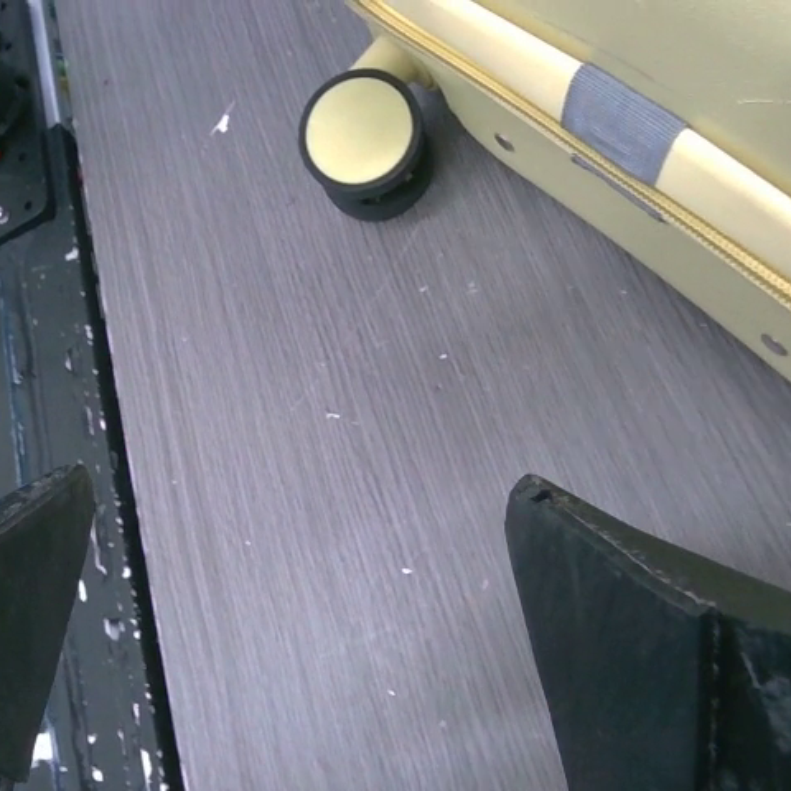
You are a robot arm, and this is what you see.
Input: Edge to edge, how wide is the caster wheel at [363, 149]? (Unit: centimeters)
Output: 5.3 cm
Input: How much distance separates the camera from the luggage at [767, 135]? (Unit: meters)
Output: 0.146 m
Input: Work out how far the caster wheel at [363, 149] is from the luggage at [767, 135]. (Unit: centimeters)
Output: 18.0 cm
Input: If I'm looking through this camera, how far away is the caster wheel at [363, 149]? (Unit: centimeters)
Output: 30.2 cm
